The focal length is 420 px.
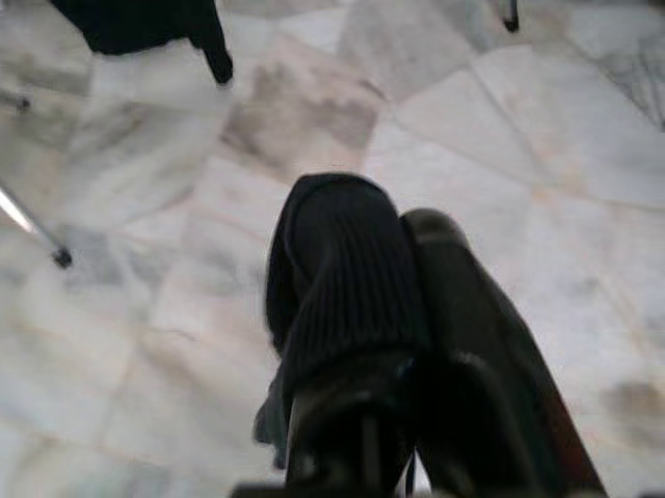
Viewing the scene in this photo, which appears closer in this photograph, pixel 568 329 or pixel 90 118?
pixel 568 329

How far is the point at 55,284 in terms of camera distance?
2.623 ft

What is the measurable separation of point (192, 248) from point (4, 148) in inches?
19.96

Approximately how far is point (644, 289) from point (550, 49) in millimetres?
549

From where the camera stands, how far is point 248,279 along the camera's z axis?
771mm

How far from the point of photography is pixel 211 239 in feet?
2.646

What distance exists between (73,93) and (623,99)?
120.4 cm

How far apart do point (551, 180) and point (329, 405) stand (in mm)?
873

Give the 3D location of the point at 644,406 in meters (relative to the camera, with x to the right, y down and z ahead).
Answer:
(0.493, 0.255, 0.666)

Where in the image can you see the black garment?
[342,271]

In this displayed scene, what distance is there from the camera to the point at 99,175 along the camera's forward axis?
87.1cm

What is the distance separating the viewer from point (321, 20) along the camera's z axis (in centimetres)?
100.4

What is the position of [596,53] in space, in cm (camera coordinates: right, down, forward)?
(57.5, -42.0, 91.4)

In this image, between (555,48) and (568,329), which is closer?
(568,329)

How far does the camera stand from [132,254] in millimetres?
806

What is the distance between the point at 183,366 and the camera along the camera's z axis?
2.353ft

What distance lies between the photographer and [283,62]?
0.957 m
